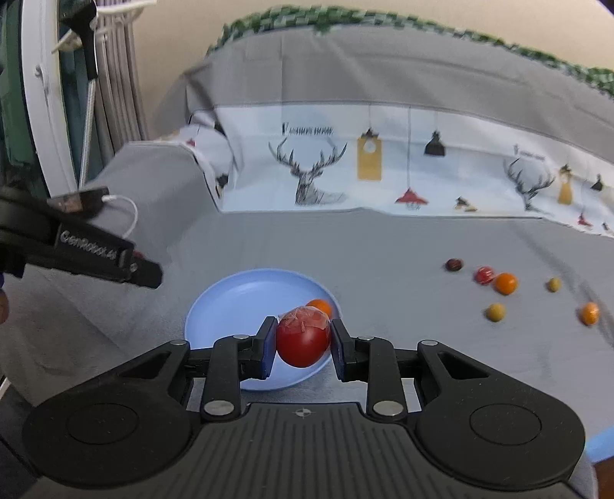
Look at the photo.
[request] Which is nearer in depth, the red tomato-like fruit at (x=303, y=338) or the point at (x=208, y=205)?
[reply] the red tomato-like fruit at (x=303, y=338)
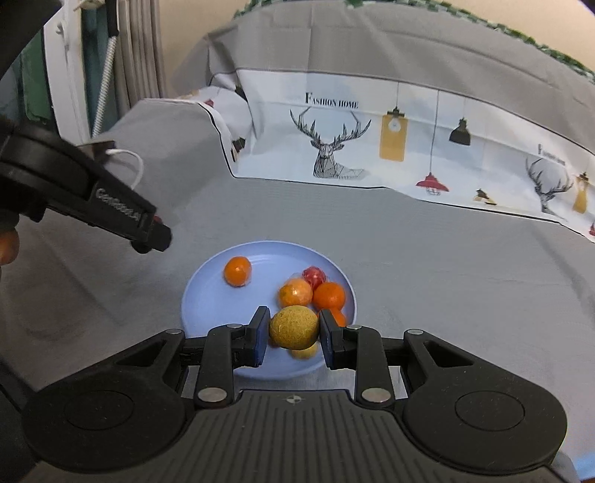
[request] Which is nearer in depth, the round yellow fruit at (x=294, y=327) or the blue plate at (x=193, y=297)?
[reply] the round yellow fruit
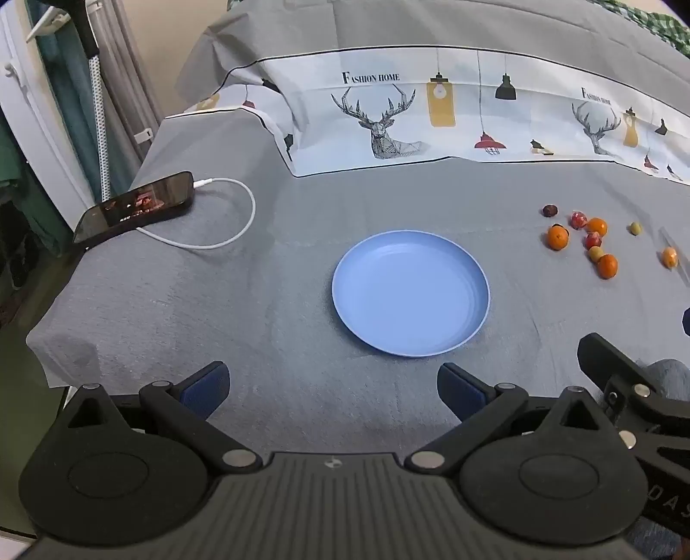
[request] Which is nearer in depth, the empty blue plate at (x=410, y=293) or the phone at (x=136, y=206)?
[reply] the phone
